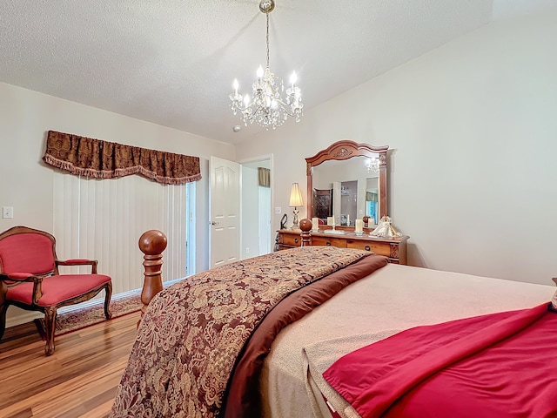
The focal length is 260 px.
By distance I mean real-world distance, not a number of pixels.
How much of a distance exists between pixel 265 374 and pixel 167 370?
0.39 m

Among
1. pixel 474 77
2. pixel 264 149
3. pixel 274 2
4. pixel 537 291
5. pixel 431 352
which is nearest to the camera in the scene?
pixel 431 352

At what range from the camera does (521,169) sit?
92.0 inches

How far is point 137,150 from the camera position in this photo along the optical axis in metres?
3.32

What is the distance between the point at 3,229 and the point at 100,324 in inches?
50.2

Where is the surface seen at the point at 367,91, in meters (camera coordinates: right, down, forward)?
(1.12, -1.48, 3.23)

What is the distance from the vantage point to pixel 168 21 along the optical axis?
6.63ft

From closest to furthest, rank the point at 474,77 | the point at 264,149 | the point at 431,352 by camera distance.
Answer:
1. the point at 431,352
2. the point at 474,77
3. the point at 264,149

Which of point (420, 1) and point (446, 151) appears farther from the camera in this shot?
point (446, 151)

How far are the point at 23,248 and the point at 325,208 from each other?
3.30 m

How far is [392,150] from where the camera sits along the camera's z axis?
305cm

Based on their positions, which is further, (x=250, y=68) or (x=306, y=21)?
(x=250, y=68)

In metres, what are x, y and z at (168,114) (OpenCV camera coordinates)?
(-1.44, -1.23, 3.35)

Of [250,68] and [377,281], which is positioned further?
[250,68]

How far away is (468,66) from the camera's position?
8.49 ft

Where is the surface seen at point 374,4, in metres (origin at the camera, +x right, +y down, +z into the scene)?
(0.79, -1.68, 2.11)

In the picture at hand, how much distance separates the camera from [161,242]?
47.8 inches

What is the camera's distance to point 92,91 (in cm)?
269

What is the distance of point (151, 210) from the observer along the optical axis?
11.6 feet

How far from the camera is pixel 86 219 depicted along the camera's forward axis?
2.97m

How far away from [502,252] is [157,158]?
4097 millimetres

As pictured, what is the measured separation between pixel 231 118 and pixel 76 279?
2.63 metres

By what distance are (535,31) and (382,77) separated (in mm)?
1325
